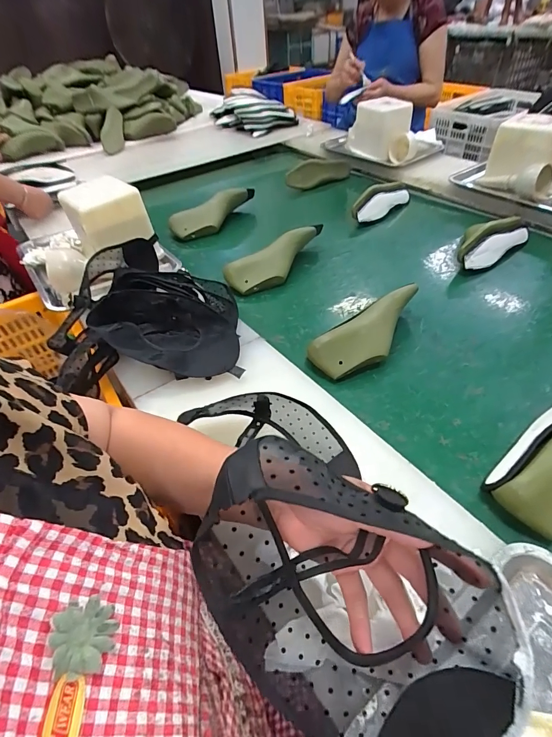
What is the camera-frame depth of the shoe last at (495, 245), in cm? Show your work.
Edges: (459, 262), (521, 219)
Real size parallel to the image plane ~ 18.3 cm
Size in pixels = sqrt((521 - 459)**2 + (262 - 219)**2) = 75 px
Focal length ~ 370 px
Distance from the camera = focal length * real size / size in pixels = 370 * 18.3 / 75 = 90.3 cm
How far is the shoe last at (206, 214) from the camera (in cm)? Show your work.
Edges: (172, 234), (254, 194)
Real size parallel to the image plane ~ 27.8 cm
Size in pixels = sqrt((254 - 172)**2 + (234 - 194)**2) = 91 px
Distance from the camera = focal length * real size / size in pixels = 370 * 27.8 / 91 = 113.0 cm
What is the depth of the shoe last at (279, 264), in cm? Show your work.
Edges: (224, 279), (322, 226)
Real size parallel to the image plane ~ 27.1 cm
Size in pixels = sqrt((322 - 224)**2 + (279 - 226)**2) = 111 px
Distance from the camera = focal length * real size / size in pixels = 370 * 27.1 / 111 = 90.3 cm
